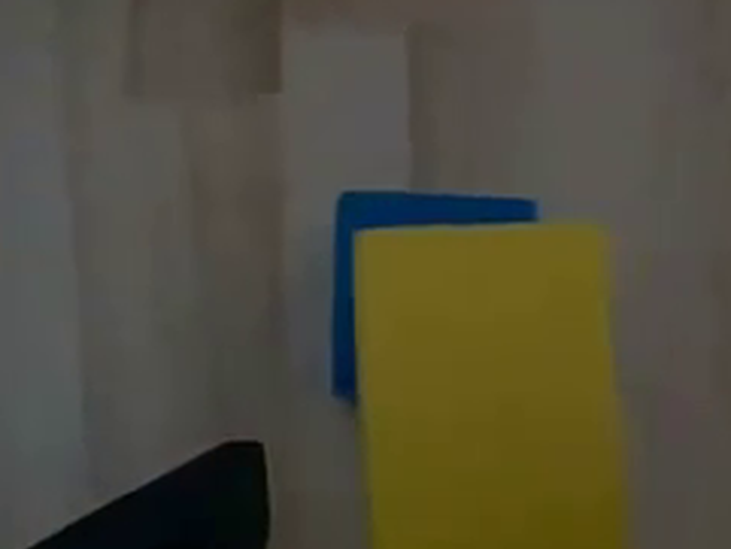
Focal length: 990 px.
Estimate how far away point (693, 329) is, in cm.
18.0
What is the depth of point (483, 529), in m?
0.113
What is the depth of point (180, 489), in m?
0.090
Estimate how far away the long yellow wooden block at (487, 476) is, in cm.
11.3
